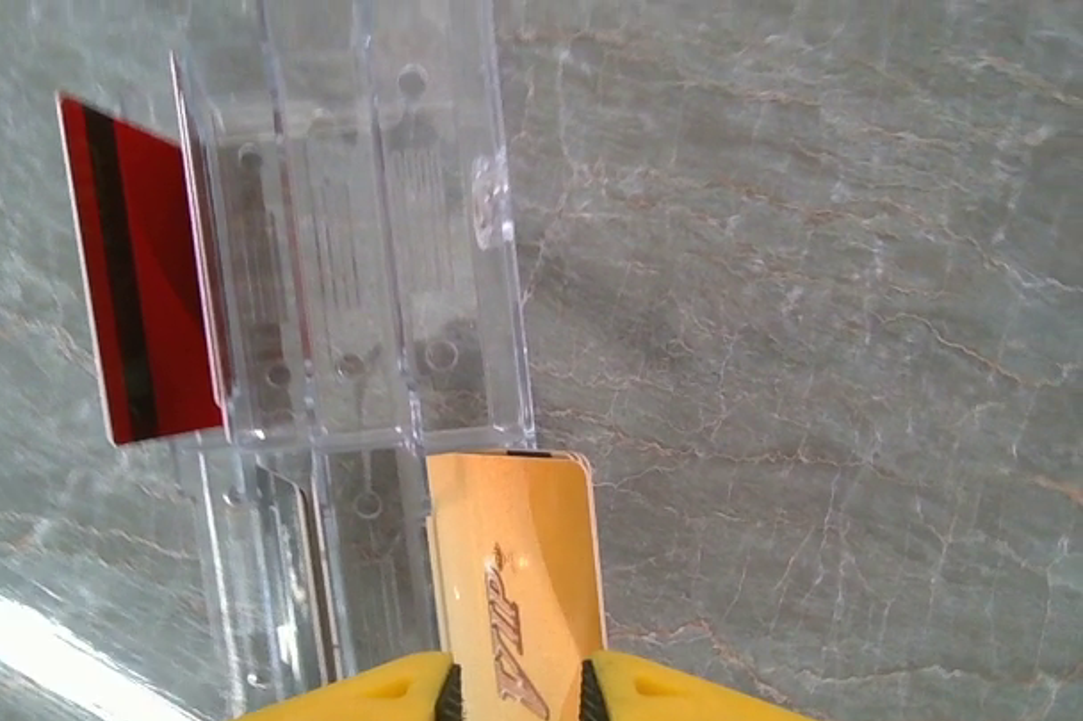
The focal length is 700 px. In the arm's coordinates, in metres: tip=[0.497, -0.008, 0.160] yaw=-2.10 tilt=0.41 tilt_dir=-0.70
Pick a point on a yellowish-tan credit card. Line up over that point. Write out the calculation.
Yellowish-tan credit card: pixel (515, 524)
Where the gripper would land: (507, 596)
Error right in the image ≈ 0.002 m
Error up in the image ≈ 0.015 m
Image right, in the arm's axes = (cos(yaw), sin(yaw)) = (cos(-2.10), sin(-2.10)) = (-0.505, -0.863)
Image up, in the arm's axes = (-sin(yaw), cos(yaw)) = (0.863, -0.505)
Move = error right · image right + error up · image up = 0.002 · (-0.505, -0.863) + 0.015 · (0.863, -0.505) = (0.012, -0.009) m
Goal = tip + move = (0.497, -0.008) + (0.012, -0.009) = (0.509, -0.017) m
Length of the move = √(0.012² + (-0.009)²) = 0.015 m
Already lined up (within 0.02 m)? 0.015 < 0.02, so yes
